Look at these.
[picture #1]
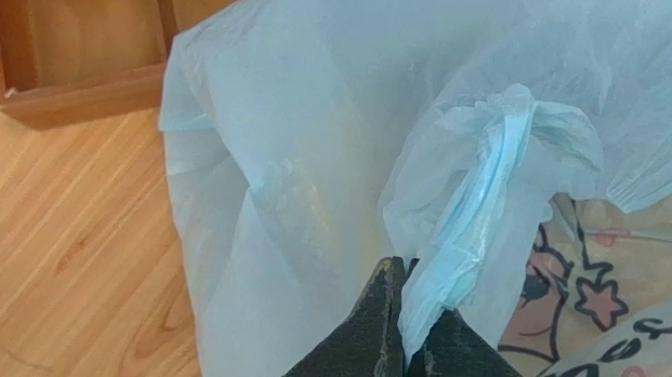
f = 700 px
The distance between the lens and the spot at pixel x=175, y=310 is 406 millimeters.
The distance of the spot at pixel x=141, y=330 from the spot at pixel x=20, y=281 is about 74 millimeters.
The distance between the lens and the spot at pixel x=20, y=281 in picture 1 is 413 millimeters.
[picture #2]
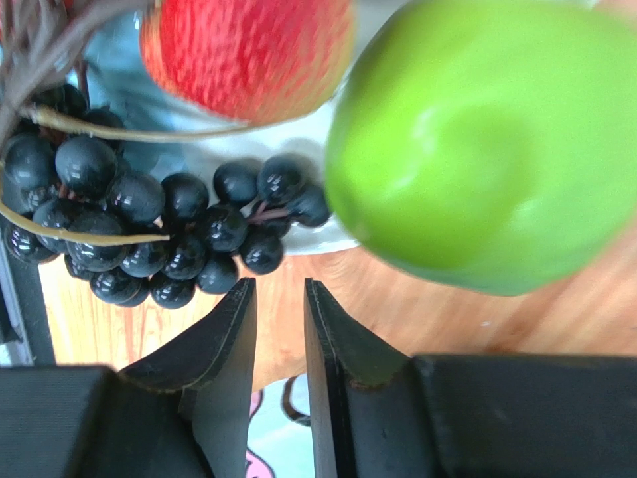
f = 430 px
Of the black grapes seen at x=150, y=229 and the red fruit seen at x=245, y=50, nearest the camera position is the red fruit.
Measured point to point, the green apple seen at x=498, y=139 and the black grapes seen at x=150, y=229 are 107 millimeters apart.
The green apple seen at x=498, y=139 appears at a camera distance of 89 millimeters.
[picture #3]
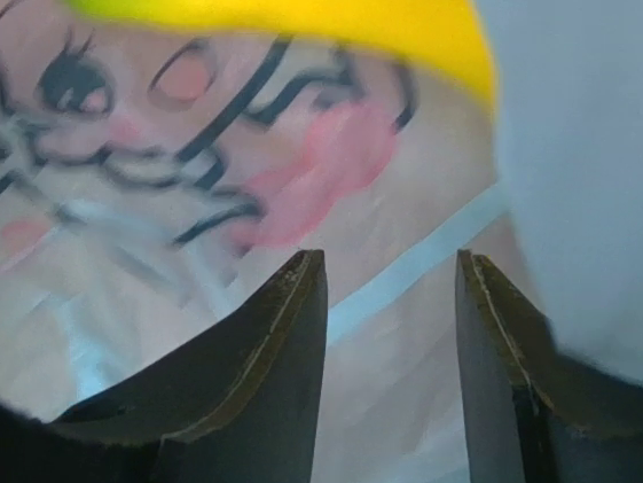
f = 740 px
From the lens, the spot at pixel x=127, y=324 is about 266 millimeters away.
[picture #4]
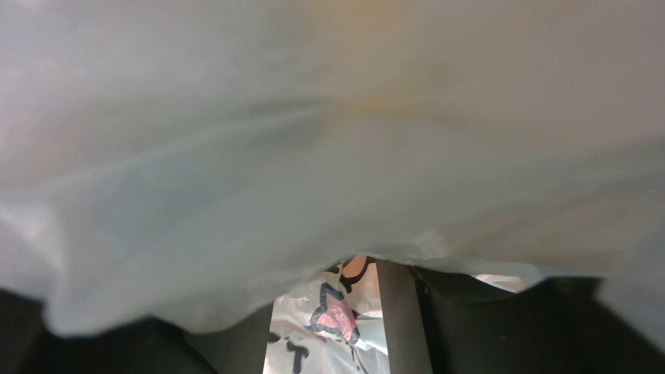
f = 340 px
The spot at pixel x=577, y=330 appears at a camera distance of 32 millimeters.
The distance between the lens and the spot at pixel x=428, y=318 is 67 millimeters.
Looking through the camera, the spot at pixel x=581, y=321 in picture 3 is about 252 millimeters away.
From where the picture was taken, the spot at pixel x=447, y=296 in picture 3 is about 265 millimeters away.
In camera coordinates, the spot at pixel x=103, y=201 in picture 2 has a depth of 127 millimeters.
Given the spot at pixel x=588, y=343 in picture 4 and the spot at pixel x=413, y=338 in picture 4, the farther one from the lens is the spot at pixel x=413, y=338 in picture 4.
